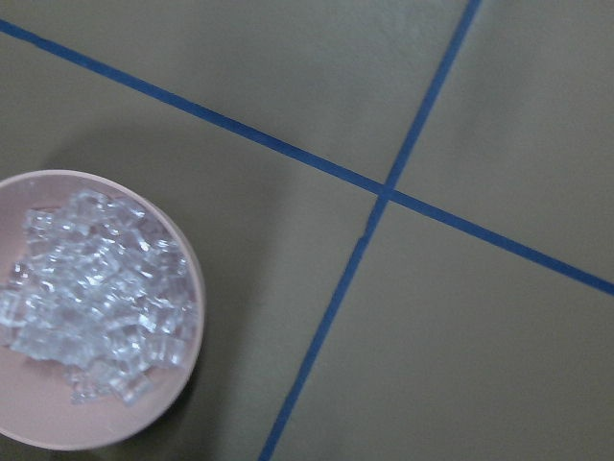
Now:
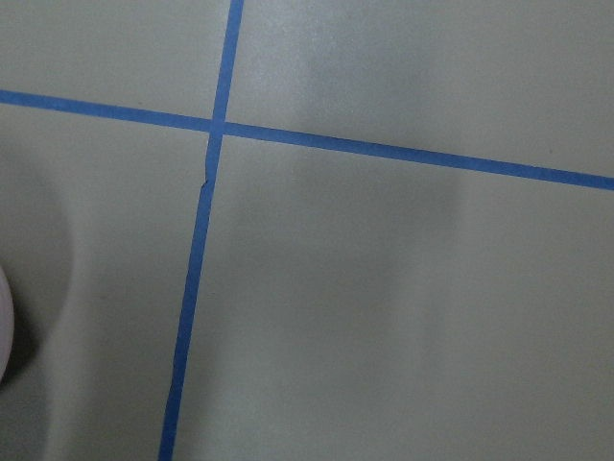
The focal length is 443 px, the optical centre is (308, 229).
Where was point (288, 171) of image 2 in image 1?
[433, 245]
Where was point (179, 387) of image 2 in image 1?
[300, 388]
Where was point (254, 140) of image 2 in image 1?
[413, 212]
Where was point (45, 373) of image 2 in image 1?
[203, 348]
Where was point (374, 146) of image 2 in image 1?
[513, 244]
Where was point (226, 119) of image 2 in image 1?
[395, 188]
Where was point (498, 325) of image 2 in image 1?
[564, 416]
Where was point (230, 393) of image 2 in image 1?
[337, 404]
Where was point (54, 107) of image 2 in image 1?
[256, 139]
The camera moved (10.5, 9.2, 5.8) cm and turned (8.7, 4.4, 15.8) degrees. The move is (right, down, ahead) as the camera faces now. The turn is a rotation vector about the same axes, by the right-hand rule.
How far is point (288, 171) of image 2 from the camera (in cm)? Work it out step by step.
Match in image 1: (433, 245)
Lens distortion: small
Without the rotation = (433, 245) rotated by (-8.7, -4.4, -15.8) degrees = (407, 281)
Parallax in x = 407 − 288 = 119 px
Pixels from centre = 407 − 308 = 99 px
Depth = (focal length × move right − pixels from centre × move ahead) ÷ parallax = (443 × 10.5 − 99 × 5.8) ÷ 119 = (4651.5 − 574.2) ÷ 119 = 4077.3 ÷ 119 = 34.3 cm
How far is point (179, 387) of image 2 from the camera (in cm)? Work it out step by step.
Match in image 1: (300, 388)
Lens distortion: small
Without the rotation = (300, 388) rotated by (-8.7, -4.4, -15.8) degrees = (321, 469)
Parallax in x = 321 − 179 = 142 px
Pixels from centre = 321 − 308 = 13 px
Depth = (focal length × move right − pixels from centre × move ahead) ÷ parallax = (443 × 10.5 − 13 × 5.8) ÷ 142 = (4651.5 − 75.4) ÷ 142 = 4576.1 ÷ 142 = 32.2 cm
